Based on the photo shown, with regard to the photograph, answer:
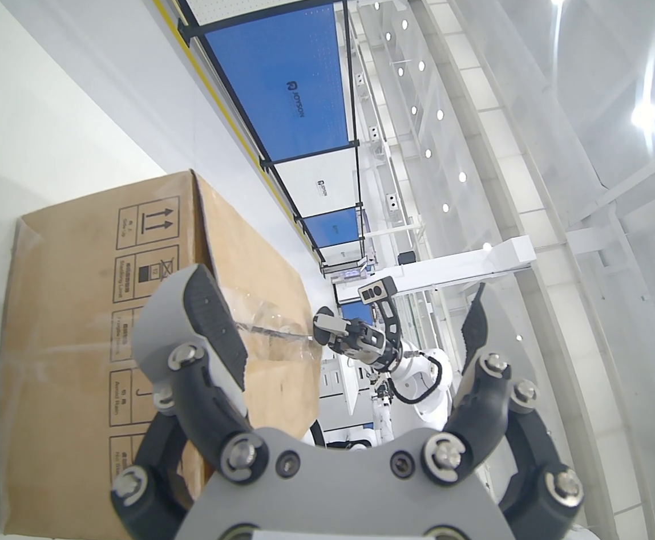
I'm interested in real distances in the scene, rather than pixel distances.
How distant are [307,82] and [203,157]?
1.163 meters

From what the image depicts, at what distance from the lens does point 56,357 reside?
19.1 cm

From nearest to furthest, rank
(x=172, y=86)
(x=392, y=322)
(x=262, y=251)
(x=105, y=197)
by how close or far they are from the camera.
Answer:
(x=105, y=197)
(x=262, y=251)
(x=392, y=322)
(x=172, y=86)

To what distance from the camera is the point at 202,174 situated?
183.3 centimetres

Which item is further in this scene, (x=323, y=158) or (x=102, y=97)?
(x=323, y=158)

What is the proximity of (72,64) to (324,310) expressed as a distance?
132.8cm

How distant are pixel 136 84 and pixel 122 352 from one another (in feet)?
5.444

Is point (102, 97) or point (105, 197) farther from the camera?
point (102, 97)

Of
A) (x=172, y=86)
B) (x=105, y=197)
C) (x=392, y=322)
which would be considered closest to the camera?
(x=105, y=197)

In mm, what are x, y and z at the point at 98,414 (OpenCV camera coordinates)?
(-145, 91, 171)

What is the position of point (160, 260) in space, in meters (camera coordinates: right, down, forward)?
(-0.113, -0.006, 0.189)

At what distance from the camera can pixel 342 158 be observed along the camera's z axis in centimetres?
330.3

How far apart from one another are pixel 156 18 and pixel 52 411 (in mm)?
2210

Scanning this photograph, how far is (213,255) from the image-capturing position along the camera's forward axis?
0.193m

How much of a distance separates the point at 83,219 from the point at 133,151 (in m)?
0.217

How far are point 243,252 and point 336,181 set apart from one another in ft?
12.128

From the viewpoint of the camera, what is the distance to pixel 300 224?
482.9cm

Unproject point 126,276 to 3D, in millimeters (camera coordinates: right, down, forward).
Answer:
(-139, 4, 193)

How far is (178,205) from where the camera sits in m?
0.197

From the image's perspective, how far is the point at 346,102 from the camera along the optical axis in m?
2.573

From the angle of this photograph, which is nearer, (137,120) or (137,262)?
(137,262)

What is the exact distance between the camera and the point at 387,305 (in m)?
0.481

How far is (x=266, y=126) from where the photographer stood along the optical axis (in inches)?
107.40
